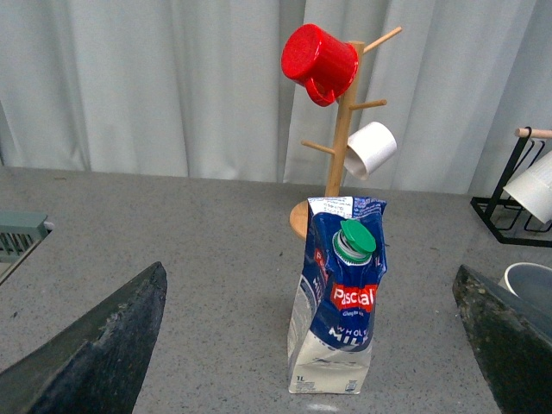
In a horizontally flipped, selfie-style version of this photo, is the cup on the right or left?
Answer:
left
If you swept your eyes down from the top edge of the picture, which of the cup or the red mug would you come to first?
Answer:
the red mug
